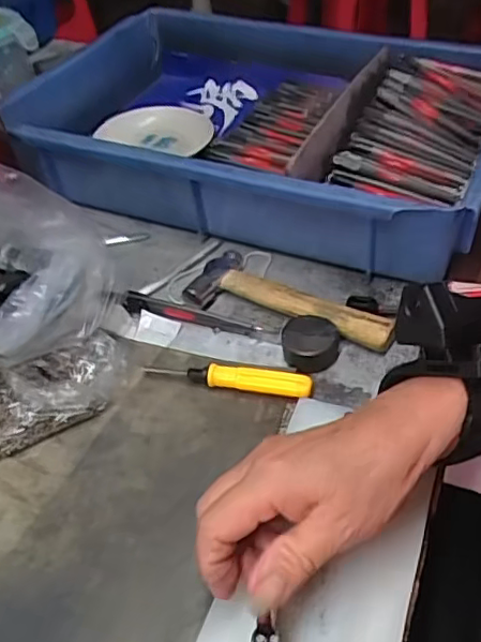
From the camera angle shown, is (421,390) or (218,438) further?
(218,438)

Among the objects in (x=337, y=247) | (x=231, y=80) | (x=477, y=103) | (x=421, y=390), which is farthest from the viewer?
(x=231, y=80)

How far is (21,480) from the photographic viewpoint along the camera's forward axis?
39.2 cm

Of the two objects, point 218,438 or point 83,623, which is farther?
point 218,438

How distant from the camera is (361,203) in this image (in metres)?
0.43

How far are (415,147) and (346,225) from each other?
0.15 m

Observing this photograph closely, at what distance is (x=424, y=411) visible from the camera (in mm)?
291

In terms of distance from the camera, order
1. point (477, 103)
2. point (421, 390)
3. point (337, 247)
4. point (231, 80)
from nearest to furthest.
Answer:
point (421, 390)
point (337, 247)
point (477, 103)
point (231, 80)

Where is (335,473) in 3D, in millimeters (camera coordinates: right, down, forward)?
(42, 67, 272)

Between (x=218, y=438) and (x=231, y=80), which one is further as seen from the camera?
(x=231, y=80)

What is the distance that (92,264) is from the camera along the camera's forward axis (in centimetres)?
43.4

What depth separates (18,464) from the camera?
40.0 centimetres

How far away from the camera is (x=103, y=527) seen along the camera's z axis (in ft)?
1.19

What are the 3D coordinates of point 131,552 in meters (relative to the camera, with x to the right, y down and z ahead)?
(-0.060, 0.128, 0.349)

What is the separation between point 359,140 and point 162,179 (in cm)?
18.0

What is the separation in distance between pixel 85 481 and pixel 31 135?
0.31 metres

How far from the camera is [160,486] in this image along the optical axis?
37.7cm

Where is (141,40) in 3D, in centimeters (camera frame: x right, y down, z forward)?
(-11.2, -32.3, 74.4)

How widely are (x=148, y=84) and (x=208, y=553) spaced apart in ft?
2.12

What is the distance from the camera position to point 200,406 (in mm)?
417

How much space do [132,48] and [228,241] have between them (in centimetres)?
33.5

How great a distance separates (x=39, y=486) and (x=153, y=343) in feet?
0.43

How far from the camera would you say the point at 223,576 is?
287mm
